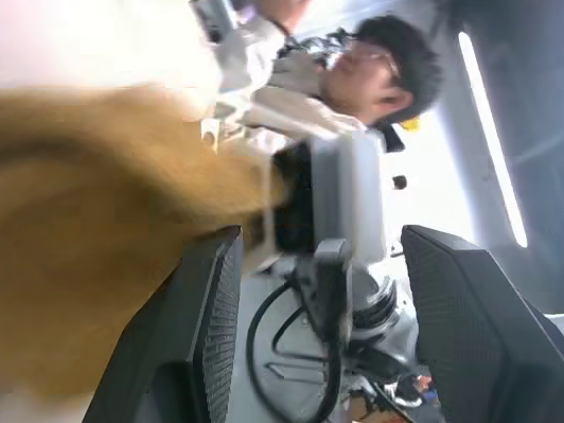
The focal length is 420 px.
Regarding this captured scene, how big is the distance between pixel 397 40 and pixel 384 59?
51 mm

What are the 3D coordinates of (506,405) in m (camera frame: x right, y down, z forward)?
(0.033, 0.029, 0.061)

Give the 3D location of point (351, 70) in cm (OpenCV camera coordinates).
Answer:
(15.7, -32.0, 94.1)

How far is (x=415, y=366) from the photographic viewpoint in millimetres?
312

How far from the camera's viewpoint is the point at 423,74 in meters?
0.925

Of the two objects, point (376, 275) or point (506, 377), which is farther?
point (376, 275)

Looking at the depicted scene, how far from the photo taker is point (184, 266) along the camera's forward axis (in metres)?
0.076

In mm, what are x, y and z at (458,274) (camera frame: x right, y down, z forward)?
(31, 11, 73)

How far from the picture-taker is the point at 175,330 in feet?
0.214

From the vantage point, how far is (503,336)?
62 millimetres

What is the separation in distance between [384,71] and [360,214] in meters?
0.867

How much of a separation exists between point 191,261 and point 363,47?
0.959 meters

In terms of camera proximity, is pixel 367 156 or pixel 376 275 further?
pixel 376 275

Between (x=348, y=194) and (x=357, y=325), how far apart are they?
185 mm

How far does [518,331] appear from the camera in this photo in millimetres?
62

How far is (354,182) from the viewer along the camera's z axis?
14.6 cm

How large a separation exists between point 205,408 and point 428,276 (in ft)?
0.169

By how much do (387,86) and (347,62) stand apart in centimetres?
10.7

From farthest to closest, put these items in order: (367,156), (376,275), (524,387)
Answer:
(376,275), (367,156), (524,387)

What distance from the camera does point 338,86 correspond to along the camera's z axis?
3.114ft

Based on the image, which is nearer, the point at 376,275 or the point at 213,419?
the point at 213,419

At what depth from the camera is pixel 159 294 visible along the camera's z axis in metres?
0.070

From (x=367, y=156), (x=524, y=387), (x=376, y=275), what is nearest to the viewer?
(x=524, y=387)
